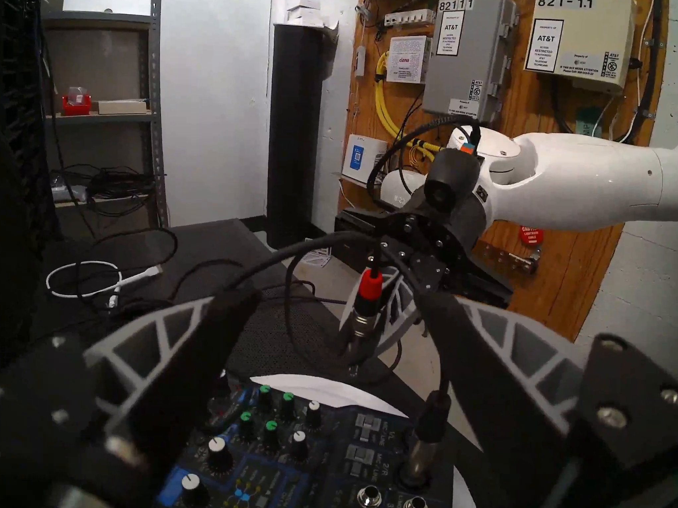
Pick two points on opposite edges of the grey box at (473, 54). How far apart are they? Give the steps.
True size ≈ 24.8 cm
Endpoints: (431, 47), (511, 61)
Apparent size = sqrt((511 - 431)^2 + (61 - 47)^2) = 81 px
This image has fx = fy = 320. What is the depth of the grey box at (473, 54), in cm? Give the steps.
Depth = focal length * true size / apparent size = 320 * 24.8 / 81 = 98.0 cm
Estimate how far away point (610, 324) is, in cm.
83.4
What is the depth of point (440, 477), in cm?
16.3
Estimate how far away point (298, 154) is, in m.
1.74
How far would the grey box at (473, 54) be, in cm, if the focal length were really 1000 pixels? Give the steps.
Depth = focal length * true size / apparent size = 1000 * 24.8 / 81 = 306.2 cm
